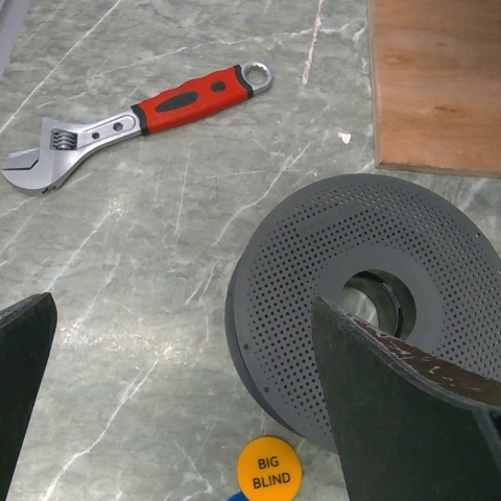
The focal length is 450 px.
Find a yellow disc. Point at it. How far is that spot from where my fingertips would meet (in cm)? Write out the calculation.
Where the fingertips would meet: at (180, 306), depth ≈ 14.9 cm
Yellow disc: at (269, 467), depth ≈ 33.5 cm
Forward = object depth − fingertip depth = 33.5 − 14.9 = 18.6 cm
Right of the fingertips ≈ 5.9 cm
Down from the fingertips ≈ 14.2 cm
Total distance = √(forward² + right² + down²) = √(18.6² + 5.9² + 14.2²) = 24.1 cm
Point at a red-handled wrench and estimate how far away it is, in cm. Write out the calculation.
Pixel: (39, 167)
Edge pixels: (3, 175), (239, 64)
Apparent size = √((239 − 3)² + (175 − 64)²) = 261 px
Physical size ≈ 23.1 cm
Depth = focal length × physical size ÷ apparent size = 450 × 23.1 ÷ 261 = 39.8 cm
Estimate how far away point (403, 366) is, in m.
0.087
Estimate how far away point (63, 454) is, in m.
0.336
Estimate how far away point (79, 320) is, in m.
0.361
